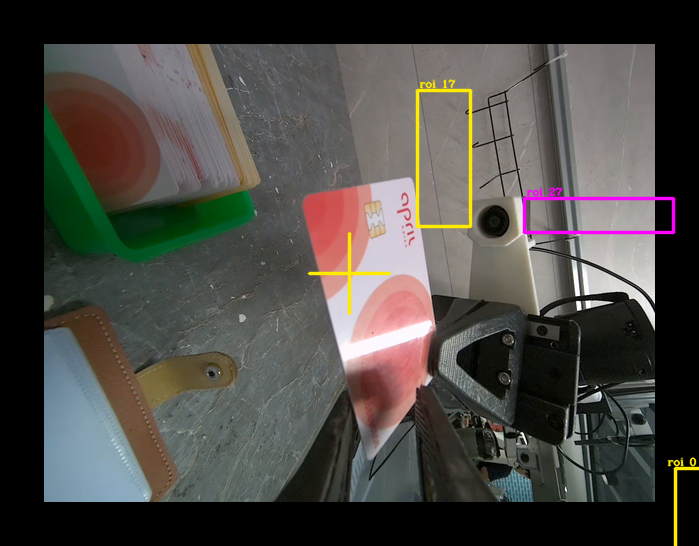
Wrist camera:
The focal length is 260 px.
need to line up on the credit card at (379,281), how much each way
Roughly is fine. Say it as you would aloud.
Two millimetres to the left and forty-one millimetres up.
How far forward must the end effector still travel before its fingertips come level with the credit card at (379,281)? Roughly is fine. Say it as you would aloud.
Seventeen millimetres.
